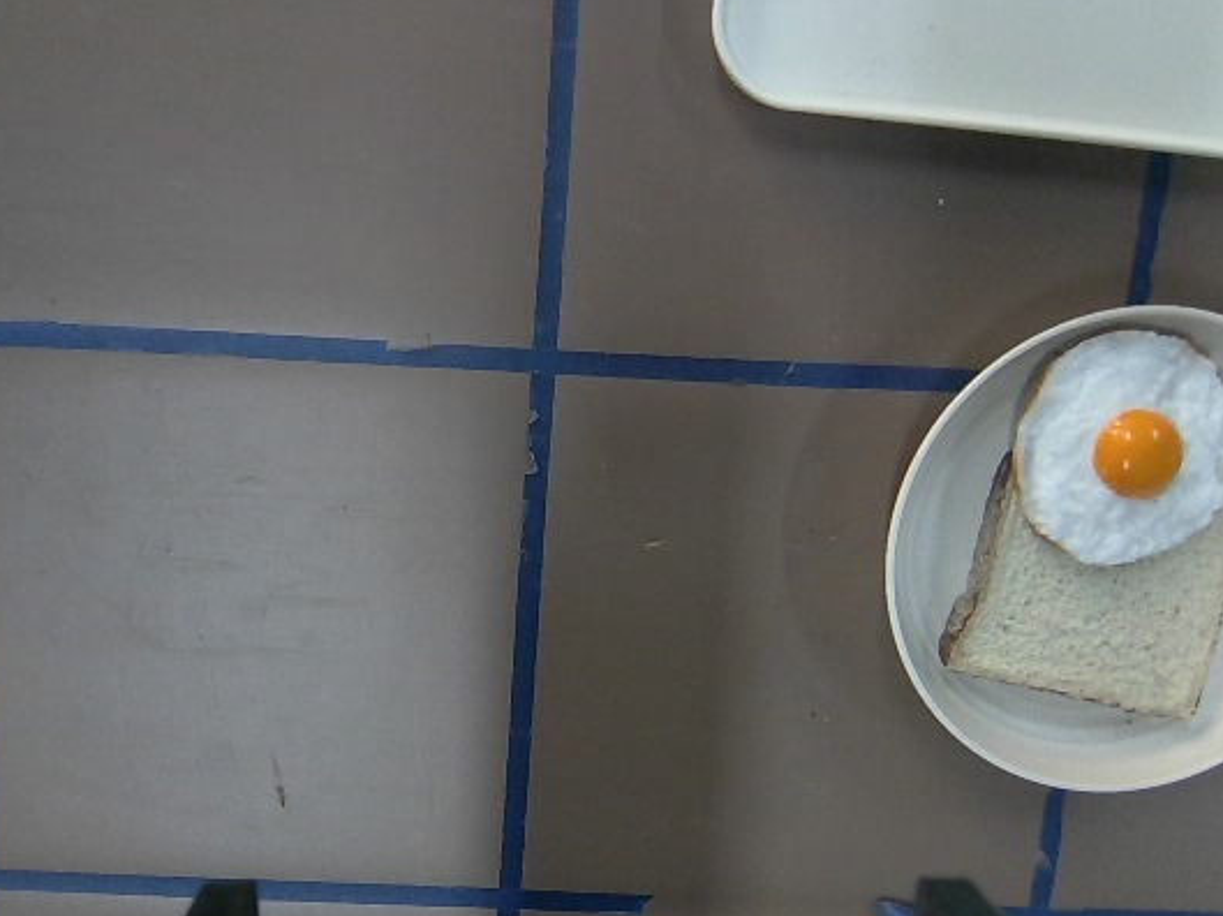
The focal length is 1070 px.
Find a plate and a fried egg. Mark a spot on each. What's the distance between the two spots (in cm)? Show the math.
Plate: at (1039, 736), depth ≈ 45.2 cm
Fried egg: at (1122, 431), depth ≈ 41.1 cm
Gap across the image ≈ 12.6 cm
Depth gap = 45.2 − 41.1 = 4.1 cm
Distance = √(gap across the image² + depth gap²) = √(12.6² + 4.1²) = 13.3 cm
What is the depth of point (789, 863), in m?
0.47
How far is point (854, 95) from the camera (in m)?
0.41
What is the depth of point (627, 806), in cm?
46.9
